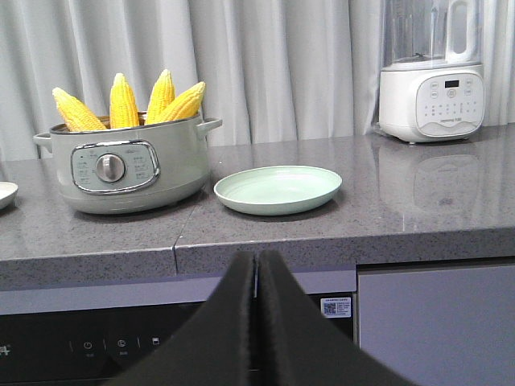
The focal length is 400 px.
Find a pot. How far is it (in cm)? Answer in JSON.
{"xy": [140, 168], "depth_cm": 56.4}
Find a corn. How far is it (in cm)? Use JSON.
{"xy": [79, 118], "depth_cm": 65.6}
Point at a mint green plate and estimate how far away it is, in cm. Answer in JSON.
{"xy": [272, 190], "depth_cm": 65.0}
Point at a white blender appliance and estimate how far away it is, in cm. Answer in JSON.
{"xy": [431, 86], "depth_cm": 84.4}
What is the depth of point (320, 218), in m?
0.540
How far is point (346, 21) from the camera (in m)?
1.012
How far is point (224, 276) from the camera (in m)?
0.099
